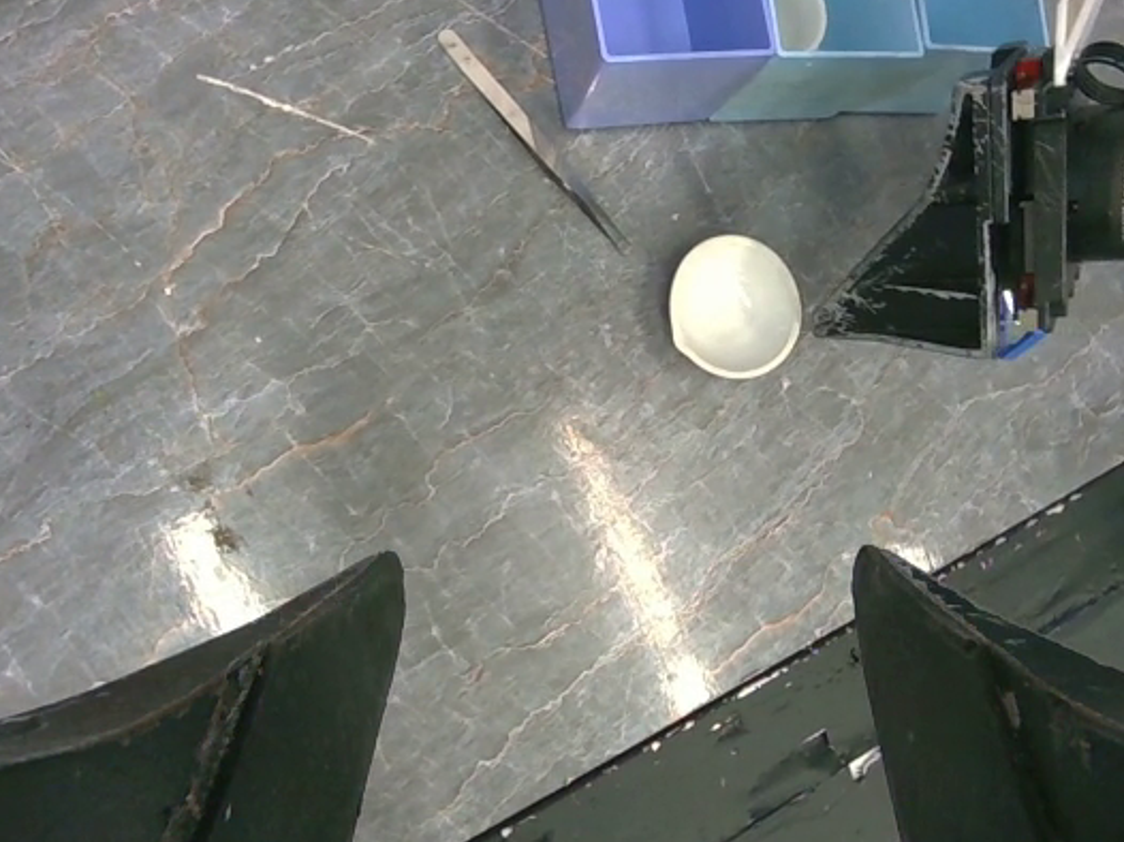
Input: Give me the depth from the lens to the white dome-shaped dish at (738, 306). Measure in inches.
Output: 15.4
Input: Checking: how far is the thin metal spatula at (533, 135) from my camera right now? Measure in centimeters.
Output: 37.4
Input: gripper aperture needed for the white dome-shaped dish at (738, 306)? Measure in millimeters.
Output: 64
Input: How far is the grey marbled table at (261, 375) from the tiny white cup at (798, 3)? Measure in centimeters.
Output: 28.7
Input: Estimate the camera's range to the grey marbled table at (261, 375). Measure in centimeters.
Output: 33.5
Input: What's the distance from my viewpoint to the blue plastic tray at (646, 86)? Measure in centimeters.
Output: 34.5
